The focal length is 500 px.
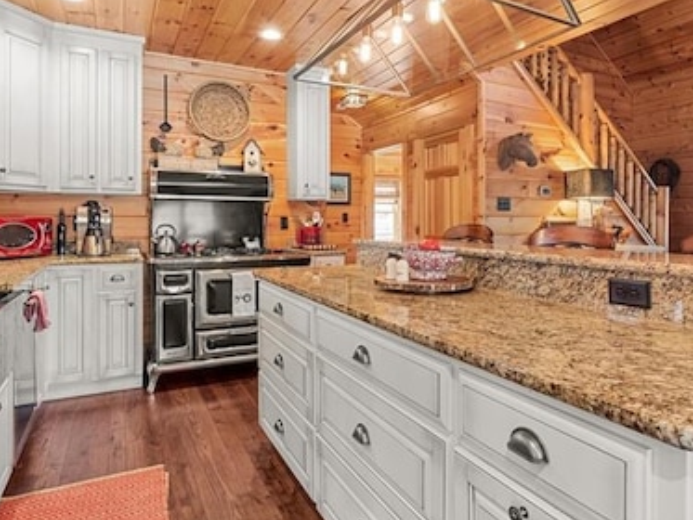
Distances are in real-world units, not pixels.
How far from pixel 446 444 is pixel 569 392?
1.48 feet

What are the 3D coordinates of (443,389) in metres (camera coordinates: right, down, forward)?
(0.25, 0.32, 1.28)

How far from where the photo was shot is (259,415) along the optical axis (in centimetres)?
298

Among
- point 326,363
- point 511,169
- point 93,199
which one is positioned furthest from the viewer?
point 511,169

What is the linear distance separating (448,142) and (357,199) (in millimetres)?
1348

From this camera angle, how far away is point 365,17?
6.73 ft

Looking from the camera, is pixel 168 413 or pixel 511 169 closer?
pixel 168 413

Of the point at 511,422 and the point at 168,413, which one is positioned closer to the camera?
the point at 511,422

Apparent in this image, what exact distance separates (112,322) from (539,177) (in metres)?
4.28

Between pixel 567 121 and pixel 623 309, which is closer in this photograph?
pixel 623 309

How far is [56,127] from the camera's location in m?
3.69

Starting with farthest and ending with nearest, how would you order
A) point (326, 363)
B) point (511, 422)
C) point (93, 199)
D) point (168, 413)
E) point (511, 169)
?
point (511, 169)
point (93, 199)
point (168, 413)
point (326, 363)
point (511, 422)

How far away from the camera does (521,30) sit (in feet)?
10.8

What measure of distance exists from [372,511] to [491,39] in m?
3.49

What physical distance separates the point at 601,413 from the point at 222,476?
211cm

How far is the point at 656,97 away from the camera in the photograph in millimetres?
6499

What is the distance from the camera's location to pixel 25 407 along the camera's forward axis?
2.65 meters

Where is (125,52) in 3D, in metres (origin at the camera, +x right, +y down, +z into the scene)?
(-1.72, -1.63, 3.84)

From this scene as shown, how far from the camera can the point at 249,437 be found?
294 cm

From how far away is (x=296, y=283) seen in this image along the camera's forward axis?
7.79ft

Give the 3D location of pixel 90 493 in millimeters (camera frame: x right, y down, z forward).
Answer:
(-1149, 1035, 2428)

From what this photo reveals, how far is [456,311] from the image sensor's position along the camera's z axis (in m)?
1.65

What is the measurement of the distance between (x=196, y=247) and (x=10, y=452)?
2.16 m
